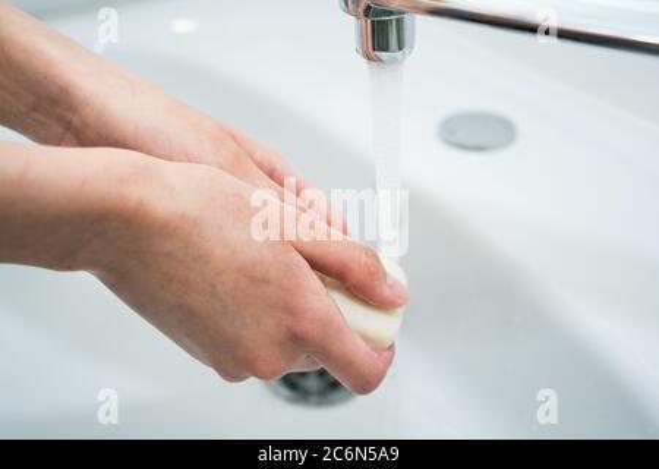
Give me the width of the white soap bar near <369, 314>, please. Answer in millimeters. 47
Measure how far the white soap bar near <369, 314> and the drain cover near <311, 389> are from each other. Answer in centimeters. 21.4
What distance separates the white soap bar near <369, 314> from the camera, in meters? 0.588
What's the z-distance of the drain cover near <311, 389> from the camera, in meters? 0.788
